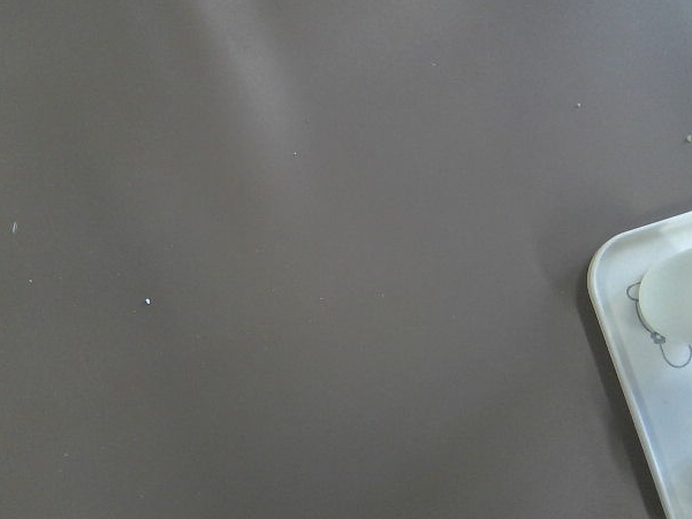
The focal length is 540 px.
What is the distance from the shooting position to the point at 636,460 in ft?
1.157

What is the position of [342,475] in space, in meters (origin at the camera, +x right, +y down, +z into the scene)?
(-0.002, 0.139, 0.343)

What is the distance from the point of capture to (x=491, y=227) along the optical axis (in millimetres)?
366

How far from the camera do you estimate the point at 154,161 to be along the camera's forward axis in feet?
1.182

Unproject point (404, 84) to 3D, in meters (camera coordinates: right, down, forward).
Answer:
(0.041, -0.122, 0.374)

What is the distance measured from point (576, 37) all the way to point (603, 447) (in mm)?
286

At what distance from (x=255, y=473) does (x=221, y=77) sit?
0.867 ft

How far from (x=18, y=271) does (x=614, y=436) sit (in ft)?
1.333

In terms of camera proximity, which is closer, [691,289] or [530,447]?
[691,289]

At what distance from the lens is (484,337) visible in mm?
357

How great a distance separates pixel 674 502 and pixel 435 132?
0.958ft

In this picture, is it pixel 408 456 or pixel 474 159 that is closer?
pixel 408 456

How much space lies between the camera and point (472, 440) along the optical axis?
349 mm

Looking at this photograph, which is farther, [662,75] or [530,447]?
[662,75]

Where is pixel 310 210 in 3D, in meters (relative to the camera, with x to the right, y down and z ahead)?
(-0.024, -0.033, 0.361)

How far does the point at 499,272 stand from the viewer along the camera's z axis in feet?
1.189

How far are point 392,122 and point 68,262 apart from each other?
0.771 feet

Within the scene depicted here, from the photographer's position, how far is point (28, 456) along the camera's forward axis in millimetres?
336

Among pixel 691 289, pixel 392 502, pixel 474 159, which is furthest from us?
pixel 474 159

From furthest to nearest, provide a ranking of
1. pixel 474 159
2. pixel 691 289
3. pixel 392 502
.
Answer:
1. pixel 474 159
2. pixel 392 502
3. pixel 691 289

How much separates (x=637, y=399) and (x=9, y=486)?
40.7cm

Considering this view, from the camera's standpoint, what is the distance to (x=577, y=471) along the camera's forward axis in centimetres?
35.0

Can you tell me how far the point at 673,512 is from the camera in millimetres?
343
